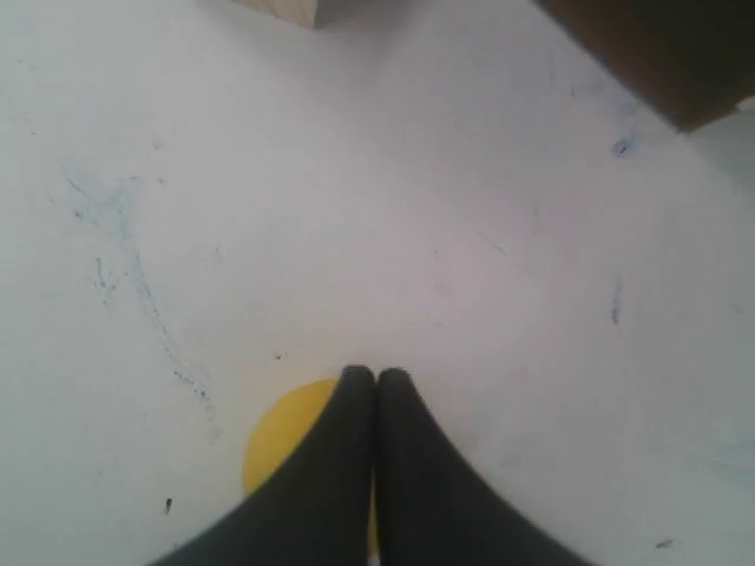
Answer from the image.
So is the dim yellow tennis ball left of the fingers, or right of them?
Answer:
That's left.
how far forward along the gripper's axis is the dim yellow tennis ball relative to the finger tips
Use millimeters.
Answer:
82 mm.
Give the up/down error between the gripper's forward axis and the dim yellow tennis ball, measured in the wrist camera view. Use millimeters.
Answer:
I'd say 68 mm down.
